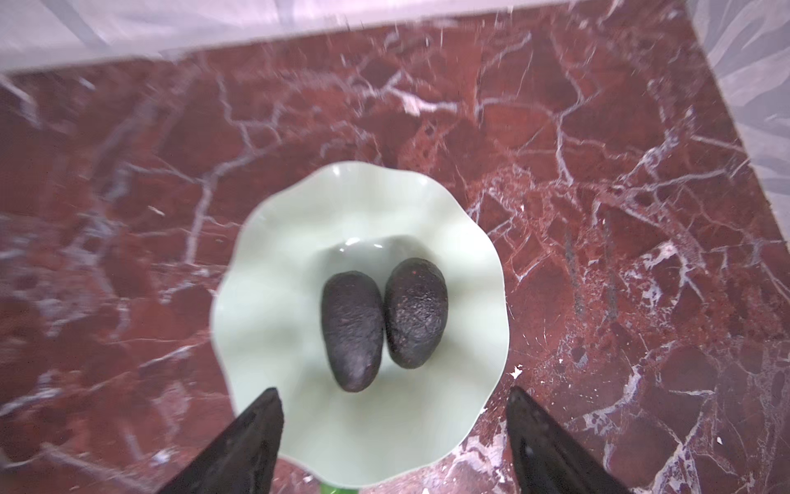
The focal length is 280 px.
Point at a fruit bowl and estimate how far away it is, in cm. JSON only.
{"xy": [278, 299], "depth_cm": 23.9}
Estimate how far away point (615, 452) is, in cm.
28.7
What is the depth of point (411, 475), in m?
0.260
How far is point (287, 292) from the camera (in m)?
0.248
